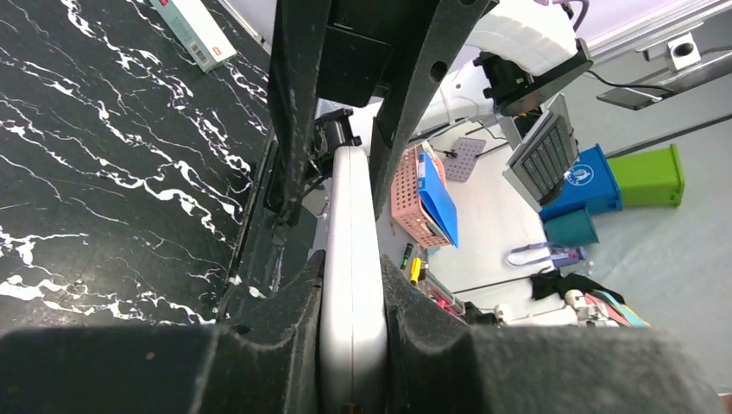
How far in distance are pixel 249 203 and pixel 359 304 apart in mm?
464

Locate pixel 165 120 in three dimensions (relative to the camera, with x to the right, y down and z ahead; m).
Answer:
(-0.239, -0.111, 0.456)

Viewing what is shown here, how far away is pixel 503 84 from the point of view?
0.471m

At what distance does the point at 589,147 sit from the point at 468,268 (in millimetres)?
1319

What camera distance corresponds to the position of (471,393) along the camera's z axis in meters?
0.041

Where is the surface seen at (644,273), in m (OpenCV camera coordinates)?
(1.729, 0.384, 2.236)

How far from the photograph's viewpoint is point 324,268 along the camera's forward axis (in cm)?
11.0

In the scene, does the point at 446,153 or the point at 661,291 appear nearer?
the point at 661,291

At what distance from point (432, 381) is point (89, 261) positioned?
1.260 feet

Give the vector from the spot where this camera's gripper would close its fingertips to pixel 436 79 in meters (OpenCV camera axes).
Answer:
(0.038, -0.079, 0.024)

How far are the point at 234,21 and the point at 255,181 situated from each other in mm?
303

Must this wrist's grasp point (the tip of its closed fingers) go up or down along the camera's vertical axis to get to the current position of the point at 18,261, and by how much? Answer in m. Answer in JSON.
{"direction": "down", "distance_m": 0.023}

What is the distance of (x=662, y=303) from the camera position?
2.129 meters

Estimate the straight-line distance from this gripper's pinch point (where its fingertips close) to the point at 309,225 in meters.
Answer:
0.491

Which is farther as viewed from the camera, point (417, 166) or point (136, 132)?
point (417, 166)

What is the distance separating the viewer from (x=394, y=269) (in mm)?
117

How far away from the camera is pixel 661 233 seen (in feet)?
7.470

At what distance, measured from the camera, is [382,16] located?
0.552ft

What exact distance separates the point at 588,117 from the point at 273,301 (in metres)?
3.386

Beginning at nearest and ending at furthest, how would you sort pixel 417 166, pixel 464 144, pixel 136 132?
pixel 136 132 → pixel 417 166 → pixel 464 144

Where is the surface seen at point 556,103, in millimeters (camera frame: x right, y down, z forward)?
(395, -216, 742)

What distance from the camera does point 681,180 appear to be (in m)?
2.178

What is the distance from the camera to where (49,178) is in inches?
13.05

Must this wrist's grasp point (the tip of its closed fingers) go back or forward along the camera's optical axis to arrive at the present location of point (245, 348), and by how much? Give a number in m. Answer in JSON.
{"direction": "back", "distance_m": 0.108}

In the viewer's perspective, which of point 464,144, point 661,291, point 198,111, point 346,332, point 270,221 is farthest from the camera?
point 464,144

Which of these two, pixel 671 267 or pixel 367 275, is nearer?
pixel 367 275

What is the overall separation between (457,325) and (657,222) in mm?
2905
